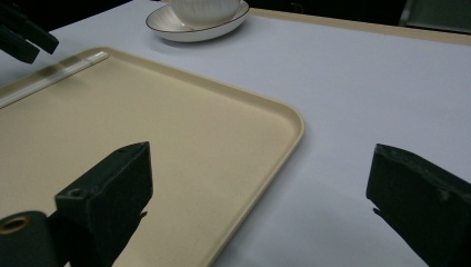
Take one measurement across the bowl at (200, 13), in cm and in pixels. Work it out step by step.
True size ~ 10.0 cm
Opposite edges: (174, 14), (234, 14)
Size in pixels = 234 - 174 = 60 px
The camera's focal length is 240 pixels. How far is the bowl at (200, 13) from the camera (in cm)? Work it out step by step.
Depth = focal length * true size / size in pixels = 240 * 10.0 / 60 = 40.0 cm
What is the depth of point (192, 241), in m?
0.167
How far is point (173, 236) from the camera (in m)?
0.171
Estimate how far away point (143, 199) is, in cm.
8.3
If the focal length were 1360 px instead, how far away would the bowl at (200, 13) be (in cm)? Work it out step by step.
Depth = focal length * true size / size in pixels = 1360 * 10.0 / 60 = 226.7 cm
